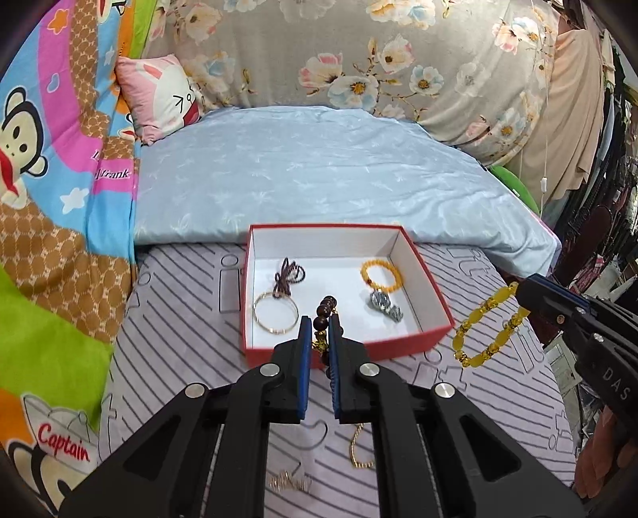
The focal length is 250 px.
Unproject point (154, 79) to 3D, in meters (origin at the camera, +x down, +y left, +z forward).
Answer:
(-0.581, 0.532, 0.492)

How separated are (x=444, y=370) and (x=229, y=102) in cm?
114.9

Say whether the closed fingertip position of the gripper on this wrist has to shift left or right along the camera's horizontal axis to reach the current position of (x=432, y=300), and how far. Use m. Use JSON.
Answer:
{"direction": "right", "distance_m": 0.145}

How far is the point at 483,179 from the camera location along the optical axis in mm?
792

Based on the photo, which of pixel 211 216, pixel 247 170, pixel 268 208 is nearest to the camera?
pixel 211 216

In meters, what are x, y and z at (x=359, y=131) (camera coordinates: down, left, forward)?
(-0.479, -0.153, 0.828)

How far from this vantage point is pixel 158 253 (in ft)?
1.123

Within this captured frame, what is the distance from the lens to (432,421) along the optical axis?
0.056m

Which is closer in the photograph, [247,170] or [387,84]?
[247,170]

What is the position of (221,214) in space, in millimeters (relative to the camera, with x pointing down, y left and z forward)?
(-73, 160, 374)

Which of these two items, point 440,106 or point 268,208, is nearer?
point 268,208

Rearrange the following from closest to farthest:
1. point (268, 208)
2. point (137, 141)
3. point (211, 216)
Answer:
point (211, 216) → point (268, 208) → point (137, 141)

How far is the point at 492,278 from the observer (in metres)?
0.405

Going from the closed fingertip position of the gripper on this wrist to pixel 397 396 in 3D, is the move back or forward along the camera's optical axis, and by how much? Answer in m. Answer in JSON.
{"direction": "back", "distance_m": 0.067}

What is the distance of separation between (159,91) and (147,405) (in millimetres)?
850

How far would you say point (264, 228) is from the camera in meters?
0.331

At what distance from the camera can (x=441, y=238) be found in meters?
0.436

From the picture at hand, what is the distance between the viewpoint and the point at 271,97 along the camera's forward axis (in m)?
0.873

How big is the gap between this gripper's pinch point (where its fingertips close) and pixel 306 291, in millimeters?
204

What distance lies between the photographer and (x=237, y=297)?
1.020 feet

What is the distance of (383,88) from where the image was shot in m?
0.873

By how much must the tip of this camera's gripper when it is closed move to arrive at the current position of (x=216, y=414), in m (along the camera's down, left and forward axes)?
(0.015, 0.033, -0.068)

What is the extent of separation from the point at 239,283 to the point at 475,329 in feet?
1.183

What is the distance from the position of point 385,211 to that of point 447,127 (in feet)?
2.992

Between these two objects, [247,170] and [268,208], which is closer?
[268,208]

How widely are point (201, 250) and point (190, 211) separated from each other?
0.241 feet

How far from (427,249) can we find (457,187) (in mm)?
353
